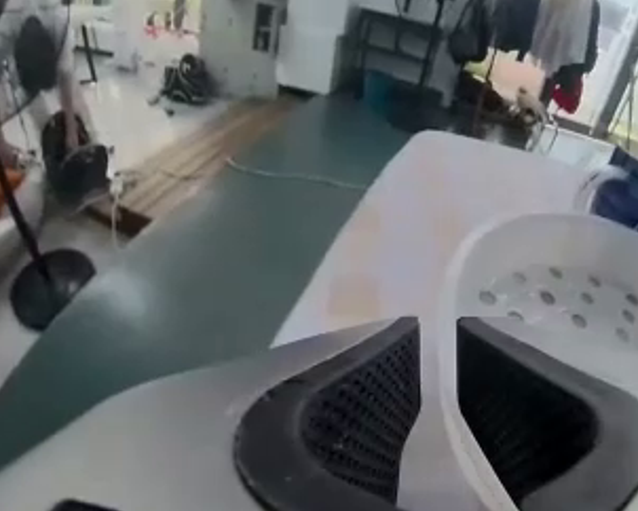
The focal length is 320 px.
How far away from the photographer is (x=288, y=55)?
2.366 m

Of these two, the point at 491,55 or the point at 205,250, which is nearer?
the point at 205,250

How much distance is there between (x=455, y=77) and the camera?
7.603 feet

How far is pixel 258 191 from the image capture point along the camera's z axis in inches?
55.07

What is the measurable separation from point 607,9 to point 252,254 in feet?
11.708

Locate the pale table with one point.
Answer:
(383, 207)

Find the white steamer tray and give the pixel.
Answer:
[609, 296]

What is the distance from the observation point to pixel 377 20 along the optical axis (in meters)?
2.135

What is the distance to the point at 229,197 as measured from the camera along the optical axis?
4.395 ft

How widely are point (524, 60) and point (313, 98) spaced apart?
6.246 ft

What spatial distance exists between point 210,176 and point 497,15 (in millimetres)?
2292

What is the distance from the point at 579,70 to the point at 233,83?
10.236 feet

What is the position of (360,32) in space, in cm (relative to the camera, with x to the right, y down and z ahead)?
(23.4, -184.9, 229.5)

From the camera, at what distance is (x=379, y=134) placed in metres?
1.960

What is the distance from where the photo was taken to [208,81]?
2.835 meters

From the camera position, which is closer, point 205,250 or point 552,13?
point 205,250

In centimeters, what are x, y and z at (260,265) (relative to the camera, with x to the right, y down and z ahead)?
(-18.1, 3.1, 107.2)

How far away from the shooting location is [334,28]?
208.4cm

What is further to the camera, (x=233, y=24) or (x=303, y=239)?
(x=233, y=24)
